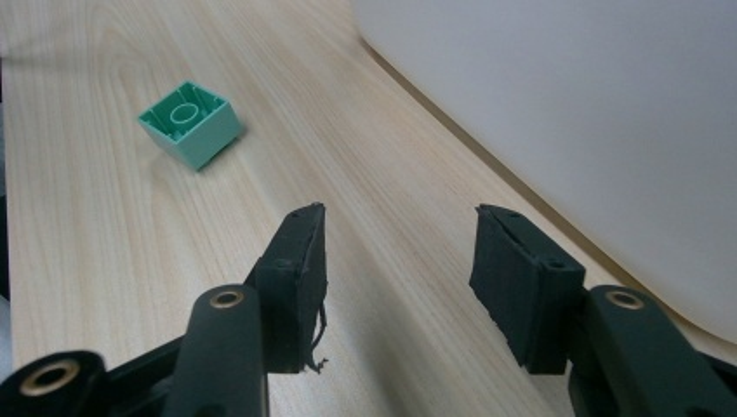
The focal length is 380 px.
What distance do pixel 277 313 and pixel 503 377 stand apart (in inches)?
3.43

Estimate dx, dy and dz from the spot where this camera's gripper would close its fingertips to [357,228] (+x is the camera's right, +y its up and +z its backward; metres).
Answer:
(-0.013, -0.002, -0.044)

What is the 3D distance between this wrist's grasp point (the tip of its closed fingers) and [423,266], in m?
0.038

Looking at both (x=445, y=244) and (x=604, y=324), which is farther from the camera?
(x=445, y=244)

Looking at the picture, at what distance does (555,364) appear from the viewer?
0.076 m

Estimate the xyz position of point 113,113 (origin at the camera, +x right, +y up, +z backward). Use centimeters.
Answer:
(-14.4, 5.3, -21.2)

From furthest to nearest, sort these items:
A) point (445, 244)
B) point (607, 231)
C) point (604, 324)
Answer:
point (445, 244), point (607, 231), point (604, 324)

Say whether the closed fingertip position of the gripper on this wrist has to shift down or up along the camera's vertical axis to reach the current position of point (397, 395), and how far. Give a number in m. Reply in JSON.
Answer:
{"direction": "down", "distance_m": 0.054}

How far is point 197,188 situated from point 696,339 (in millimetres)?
194

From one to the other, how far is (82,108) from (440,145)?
0.205m

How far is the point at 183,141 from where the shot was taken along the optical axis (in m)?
0.163

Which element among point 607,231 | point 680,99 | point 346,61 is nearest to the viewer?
point 680,99

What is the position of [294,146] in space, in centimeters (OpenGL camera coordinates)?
(-3.6, 3.0, -18.5)

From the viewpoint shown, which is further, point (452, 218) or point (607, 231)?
point (452, 218)

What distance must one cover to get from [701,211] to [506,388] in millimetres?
74

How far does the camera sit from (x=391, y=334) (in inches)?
5.19

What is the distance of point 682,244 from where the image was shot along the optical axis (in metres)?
0.104

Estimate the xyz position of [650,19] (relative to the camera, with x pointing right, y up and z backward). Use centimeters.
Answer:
(6.0, 4.0, -8.0)

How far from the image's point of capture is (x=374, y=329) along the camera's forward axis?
0.133m

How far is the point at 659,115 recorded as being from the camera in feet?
0.295

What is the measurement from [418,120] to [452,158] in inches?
1.16

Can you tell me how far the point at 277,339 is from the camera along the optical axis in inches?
2.78

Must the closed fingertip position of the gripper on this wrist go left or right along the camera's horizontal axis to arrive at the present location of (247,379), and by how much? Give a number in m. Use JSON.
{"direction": "left", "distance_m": 0.025}

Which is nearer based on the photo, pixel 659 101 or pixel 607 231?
pixel 659 101

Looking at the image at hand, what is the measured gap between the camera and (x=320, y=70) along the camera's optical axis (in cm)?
21.7

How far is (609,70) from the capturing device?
0.093 metres

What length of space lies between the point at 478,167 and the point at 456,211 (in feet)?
0.085
